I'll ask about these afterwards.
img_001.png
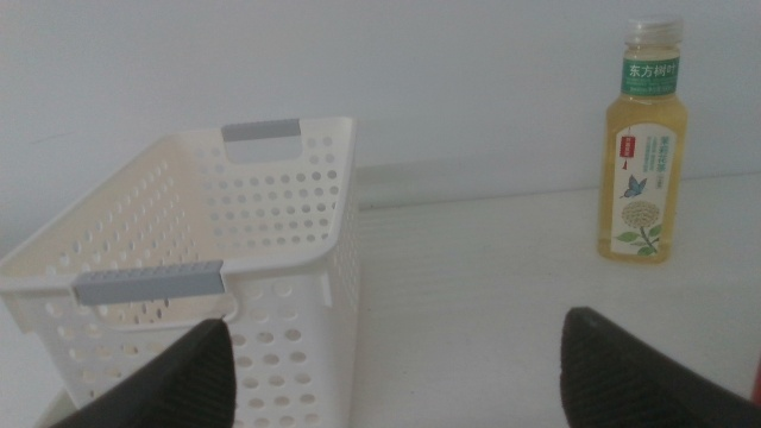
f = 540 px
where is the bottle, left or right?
right
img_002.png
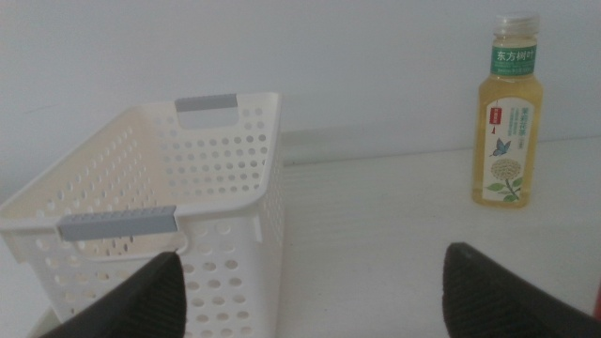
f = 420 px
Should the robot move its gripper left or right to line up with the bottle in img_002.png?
right
